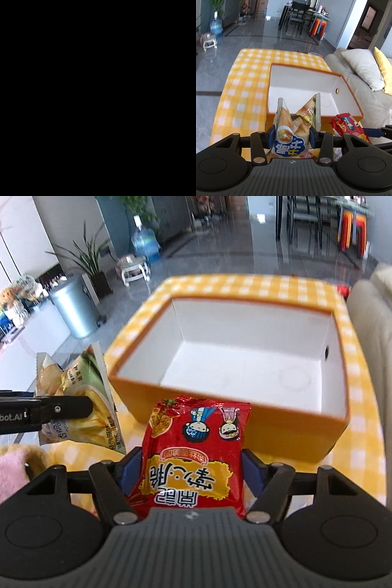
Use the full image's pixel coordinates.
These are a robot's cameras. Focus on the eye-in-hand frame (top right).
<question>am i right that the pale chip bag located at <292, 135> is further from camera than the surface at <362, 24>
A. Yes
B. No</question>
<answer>B. No</answer>
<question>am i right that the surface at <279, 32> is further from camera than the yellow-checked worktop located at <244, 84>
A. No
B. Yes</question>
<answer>B. Yes</answer>
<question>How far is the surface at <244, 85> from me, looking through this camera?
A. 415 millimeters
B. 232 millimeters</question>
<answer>A. 415 millimeters</answer>
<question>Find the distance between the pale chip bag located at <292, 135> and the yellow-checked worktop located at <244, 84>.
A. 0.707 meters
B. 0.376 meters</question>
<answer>B. 0.376 meters</answer>
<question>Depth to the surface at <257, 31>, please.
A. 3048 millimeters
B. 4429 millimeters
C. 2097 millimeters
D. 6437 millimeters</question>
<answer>C. 2097 millimeters</answer>
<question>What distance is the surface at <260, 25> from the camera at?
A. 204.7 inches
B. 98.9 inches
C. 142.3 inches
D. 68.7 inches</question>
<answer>B. 98.9 inches</answer>
